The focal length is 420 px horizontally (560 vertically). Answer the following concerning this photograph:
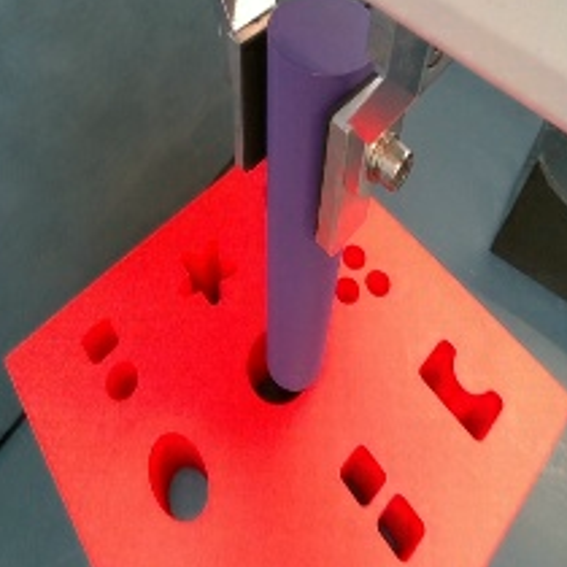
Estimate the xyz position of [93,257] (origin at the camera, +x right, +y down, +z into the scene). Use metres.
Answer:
(-0.136, -0.014, 0.297)

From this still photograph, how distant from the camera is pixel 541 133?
361mm

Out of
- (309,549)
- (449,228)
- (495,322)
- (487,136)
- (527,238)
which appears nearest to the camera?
(309,549)

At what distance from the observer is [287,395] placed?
27.8 cm

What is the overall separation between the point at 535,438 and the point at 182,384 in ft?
0.63

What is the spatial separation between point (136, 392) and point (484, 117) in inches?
14.33

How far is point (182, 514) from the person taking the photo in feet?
0.82

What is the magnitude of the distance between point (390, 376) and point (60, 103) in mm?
252

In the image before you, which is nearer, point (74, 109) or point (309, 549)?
point (309, 549)

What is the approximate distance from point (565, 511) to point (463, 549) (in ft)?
0.34

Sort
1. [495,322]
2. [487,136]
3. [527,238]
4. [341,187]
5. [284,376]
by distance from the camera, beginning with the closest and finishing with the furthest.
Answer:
1. [341,187]
2. [284,376]
3. [495,322]
4. [527,238]
5. [487,136]

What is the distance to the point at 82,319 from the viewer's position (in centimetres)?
25.0

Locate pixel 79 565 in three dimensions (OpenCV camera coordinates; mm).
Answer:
(-118, 122, 241)

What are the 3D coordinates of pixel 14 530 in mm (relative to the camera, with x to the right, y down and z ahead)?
(-160, 111, 247)

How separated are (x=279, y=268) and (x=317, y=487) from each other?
0.303ft

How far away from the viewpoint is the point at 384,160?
11.2 centimetres

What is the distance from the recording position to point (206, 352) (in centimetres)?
24.4

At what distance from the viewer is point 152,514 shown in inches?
8.18

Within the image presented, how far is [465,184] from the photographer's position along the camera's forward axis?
370 millimetres

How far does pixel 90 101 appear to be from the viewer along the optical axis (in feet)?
0.96

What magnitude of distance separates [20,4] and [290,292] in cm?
23.7

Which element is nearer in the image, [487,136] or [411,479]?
[411,479]

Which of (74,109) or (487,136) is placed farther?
(487,136)
